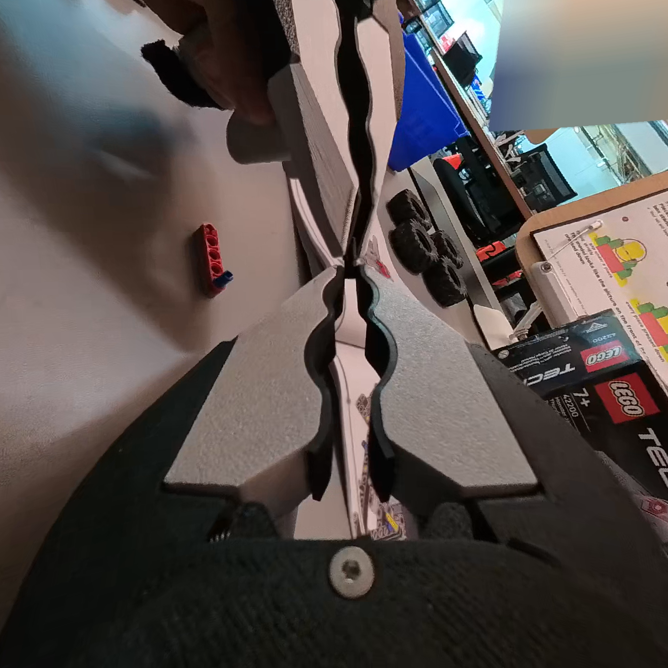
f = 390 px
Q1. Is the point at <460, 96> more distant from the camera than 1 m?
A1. yes

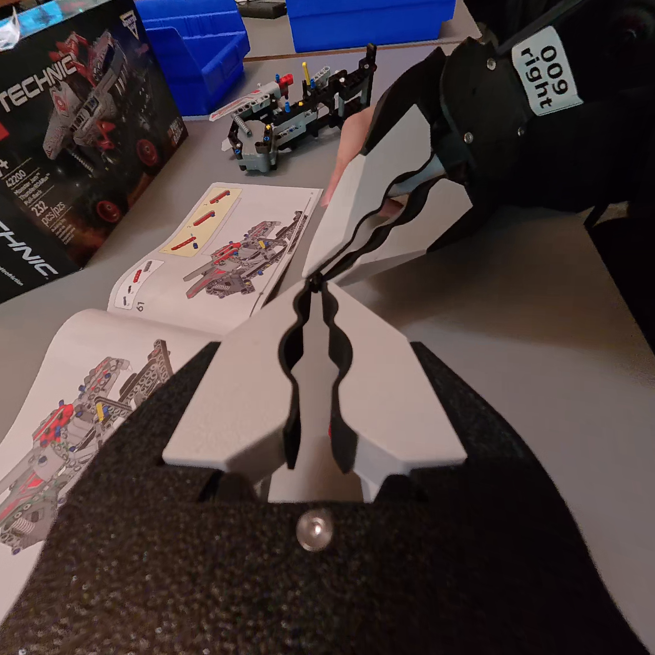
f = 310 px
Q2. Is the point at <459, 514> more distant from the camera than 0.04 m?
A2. yes

